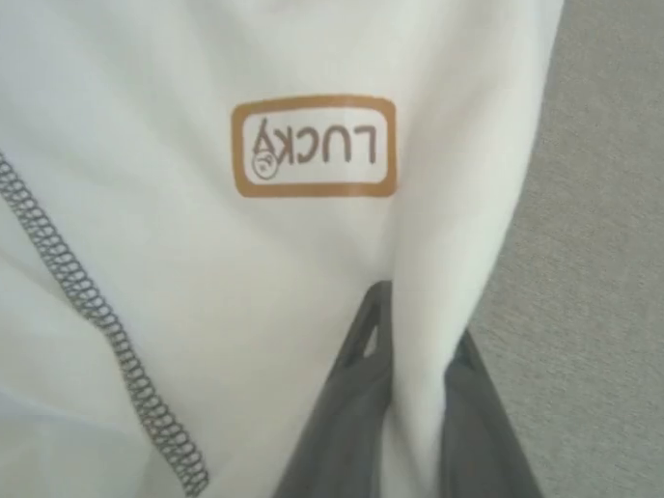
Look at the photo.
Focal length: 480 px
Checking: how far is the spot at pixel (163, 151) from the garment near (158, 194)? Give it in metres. roughly 0.012 metres
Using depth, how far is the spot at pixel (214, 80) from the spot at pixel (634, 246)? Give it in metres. roughly 0.183 metres
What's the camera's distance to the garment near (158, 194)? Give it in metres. roughly 0.131 metres
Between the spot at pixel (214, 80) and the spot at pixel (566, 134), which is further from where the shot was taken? the spot at pixel (566, 134)
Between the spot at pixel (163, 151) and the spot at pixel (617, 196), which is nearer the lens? the spot at pixel (163, 151)
